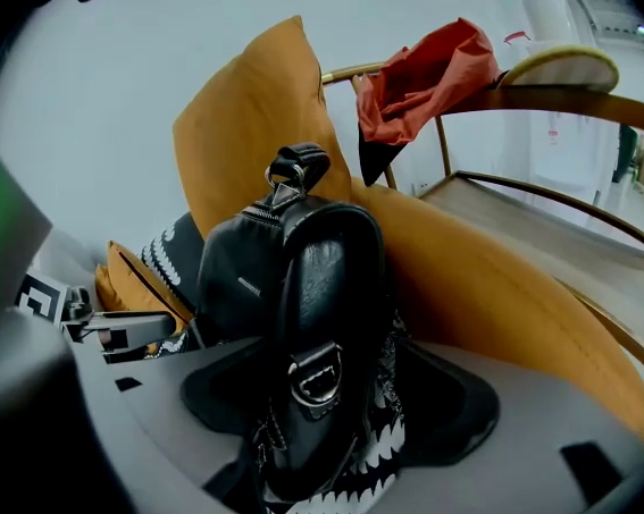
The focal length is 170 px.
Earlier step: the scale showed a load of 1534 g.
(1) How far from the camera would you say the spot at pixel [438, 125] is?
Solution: 36.0 cm.
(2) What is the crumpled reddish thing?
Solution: It looks like a piece of reddish-orange fabric with a dark part at the bottom.
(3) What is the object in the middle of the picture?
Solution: a black leather bag
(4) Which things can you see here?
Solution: black bag, mustard cushions, red cloth, metal-framed rack or chair, gripper parts
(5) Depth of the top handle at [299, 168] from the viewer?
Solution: 10.8 cm.
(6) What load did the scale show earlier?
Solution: 1534 g
